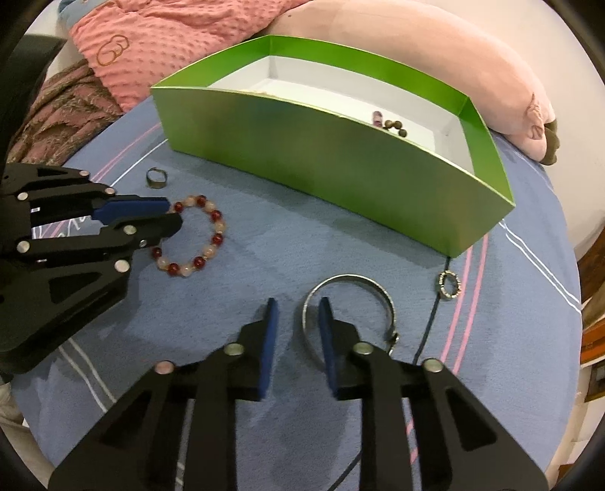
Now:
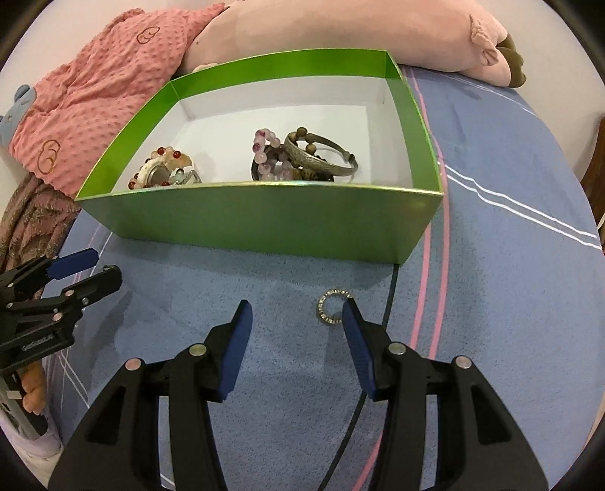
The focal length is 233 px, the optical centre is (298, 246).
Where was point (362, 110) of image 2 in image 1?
[430, 133]
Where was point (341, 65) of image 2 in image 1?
[427, 90]
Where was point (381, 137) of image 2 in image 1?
hidden
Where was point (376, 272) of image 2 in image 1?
[432, 257]
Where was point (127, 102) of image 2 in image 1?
[205, 38]
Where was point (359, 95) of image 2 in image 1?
[430, 120]
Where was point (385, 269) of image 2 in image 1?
[439, 257]
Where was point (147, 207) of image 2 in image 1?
[257, 118]
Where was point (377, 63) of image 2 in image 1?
[454, 101]
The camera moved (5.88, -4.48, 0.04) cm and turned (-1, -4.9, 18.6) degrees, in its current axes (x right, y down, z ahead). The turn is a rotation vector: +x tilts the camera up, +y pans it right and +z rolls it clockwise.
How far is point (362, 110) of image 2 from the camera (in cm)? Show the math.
In image 1: (430, 133)
Lens distortion: too large to triangulate
Depth ≈ 22.0 cm
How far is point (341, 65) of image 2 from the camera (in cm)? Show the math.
In image 1: (427, 90)
Lens distortion: too large to triangulate
Depth ≈ 18.8 cm
